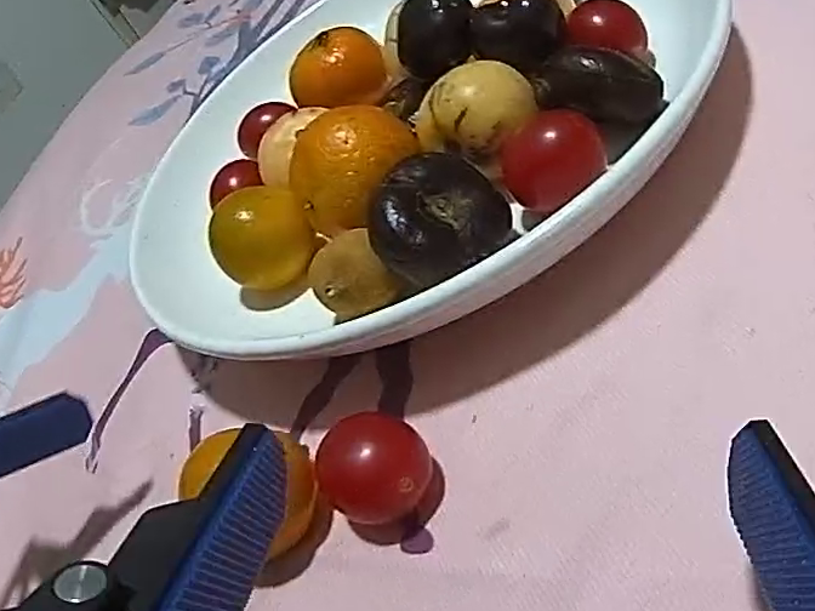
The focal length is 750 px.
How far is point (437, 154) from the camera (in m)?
0.22
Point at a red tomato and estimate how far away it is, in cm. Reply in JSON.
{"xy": [550, 161], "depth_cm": 20.7}
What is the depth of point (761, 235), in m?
0.20
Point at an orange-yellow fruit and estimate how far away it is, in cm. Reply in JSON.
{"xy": [347, 150], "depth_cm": 22.5}
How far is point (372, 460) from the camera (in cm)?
17.4
